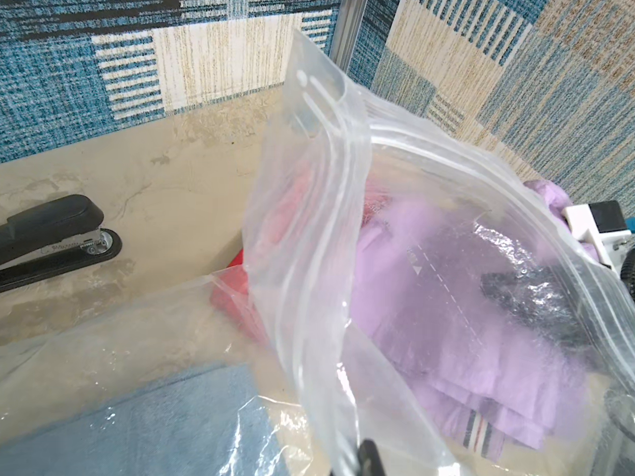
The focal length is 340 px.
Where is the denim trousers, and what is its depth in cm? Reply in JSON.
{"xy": [124, 467], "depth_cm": 25.5}
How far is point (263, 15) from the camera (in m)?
0.530
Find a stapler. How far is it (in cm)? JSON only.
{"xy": [12, 250], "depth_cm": 30.5}
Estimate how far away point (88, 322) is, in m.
0.337
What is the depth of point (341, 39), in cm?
67.4
